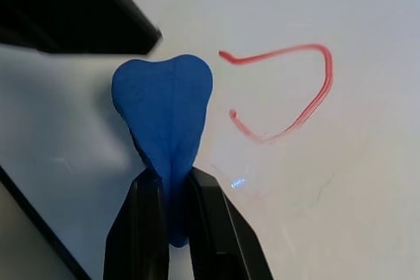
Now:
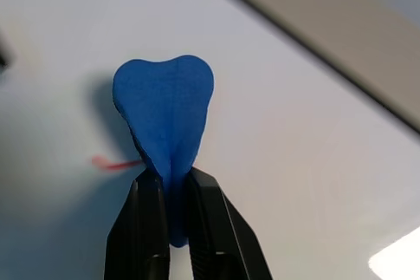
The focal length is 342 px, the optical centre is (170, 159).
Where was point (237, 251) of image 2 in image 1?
on the gripper
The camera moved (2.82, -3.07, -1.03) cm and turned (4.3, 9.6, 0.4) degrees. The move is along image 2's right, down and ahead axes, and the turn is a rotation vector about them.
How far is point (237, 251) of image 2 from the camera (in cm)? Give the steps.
In image 1: it moves with the camera, so can't triangulate
Estimated depth ≈ 8.7 cm
